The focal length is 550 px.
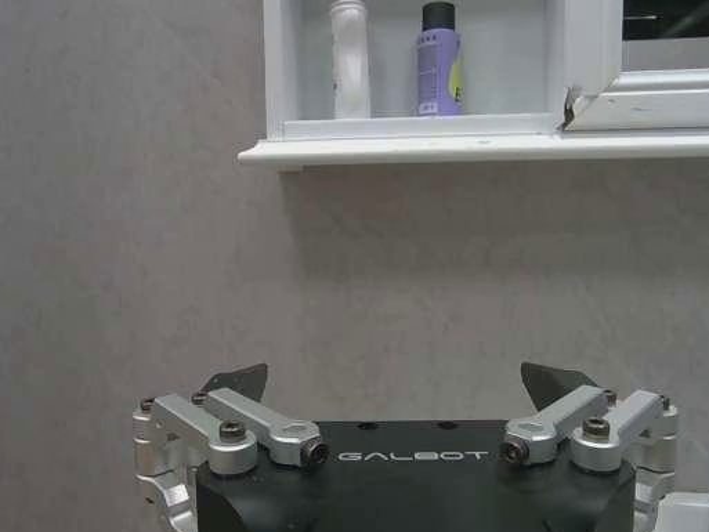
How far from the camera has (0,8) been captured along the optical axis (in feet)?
2.200

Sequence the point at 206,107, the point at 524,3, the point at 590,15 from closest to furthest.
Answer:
the point at 590,15 < the point at 524,3 < the point at 206,107

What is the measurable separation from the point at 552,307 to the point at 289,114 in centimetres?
35.6

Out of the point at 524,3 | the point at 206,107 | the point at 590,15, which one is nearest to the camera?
the point at 590,15

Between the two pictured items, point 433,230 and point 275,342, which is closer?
point 433,230

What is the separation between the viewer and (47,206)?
0.691 m

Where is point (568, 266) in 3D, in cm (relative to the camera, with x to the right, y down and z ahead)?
(23.8, 0.0, 59.6)

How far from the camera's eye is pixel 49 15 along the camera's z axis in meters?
0.661

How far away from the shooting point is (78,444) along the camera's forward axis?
0.724 m

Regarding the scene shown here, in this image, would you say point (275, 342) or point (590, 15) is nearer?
point (590, 15)

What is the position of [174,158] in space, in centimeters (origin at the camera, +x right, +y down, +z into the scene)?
(-21.7, -13.1, 65.6)

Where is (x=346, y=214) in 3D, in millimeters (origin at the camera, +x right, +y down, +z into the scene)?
(-9, -60, 629)

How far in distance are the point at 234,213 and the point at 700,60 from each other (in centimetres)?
50.9

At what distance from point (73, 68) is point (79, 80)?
0.055 feet

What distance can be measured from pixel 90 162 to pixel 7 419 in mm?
368

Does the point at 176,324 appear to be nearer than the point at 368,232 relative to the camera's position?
No

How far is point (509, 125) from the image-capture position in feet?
1.611

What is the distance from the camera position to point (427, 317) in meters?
0.628

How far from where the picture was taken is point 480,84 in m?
0.587

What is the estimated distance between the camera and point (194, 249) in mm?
665

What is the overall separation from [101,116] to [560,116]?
0.533 meters

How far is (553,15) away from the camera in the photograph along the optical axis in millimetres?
524

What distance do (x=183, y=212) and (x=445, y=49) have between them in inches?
14.16
